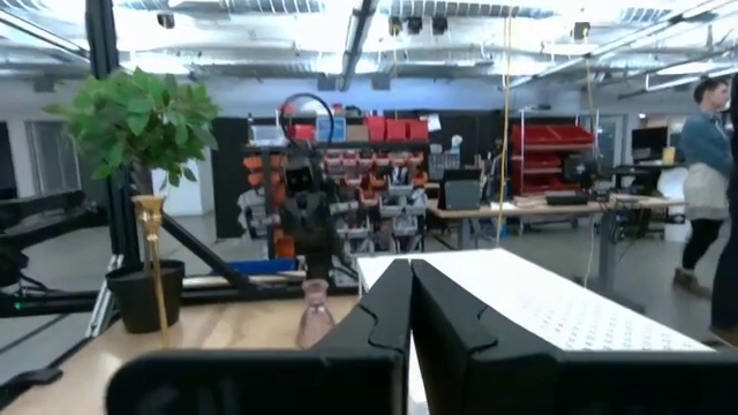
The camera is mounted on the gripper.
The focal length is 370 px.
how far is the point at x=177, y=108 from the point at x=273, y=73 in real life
4.79 m
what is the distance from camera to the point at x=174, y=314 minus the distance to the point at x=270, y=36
-3.81 m
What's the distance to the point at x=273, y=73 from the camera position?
4.91 m
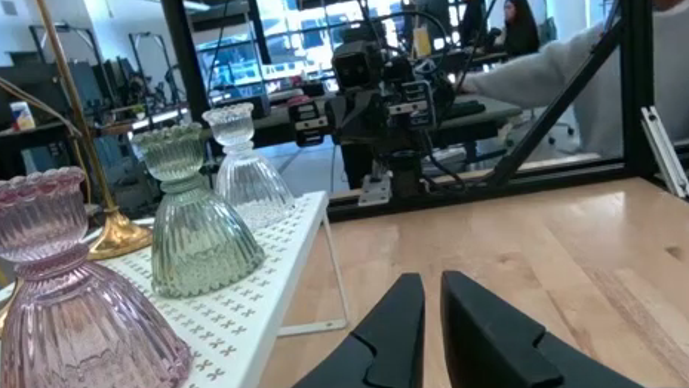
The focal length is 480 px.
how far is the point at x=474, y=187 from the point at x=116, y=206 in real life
0.51 m
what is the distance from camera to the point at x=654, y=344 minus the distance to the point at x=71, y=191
0.17 m
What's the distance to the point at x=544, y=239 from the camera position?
0.56 m
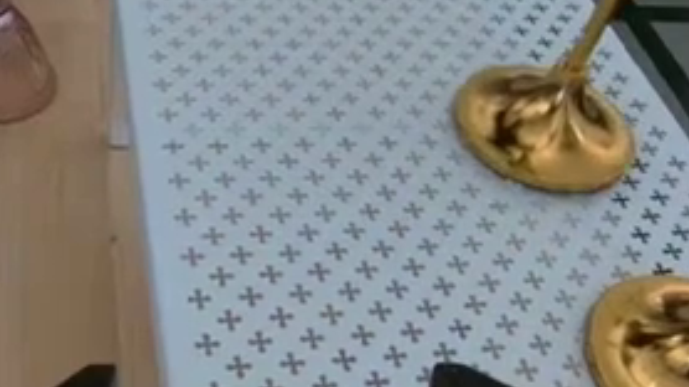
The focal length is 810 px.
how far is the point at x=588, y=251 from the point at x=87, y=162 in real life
0.27 m
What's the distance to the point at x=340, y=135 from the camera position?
0.30 m
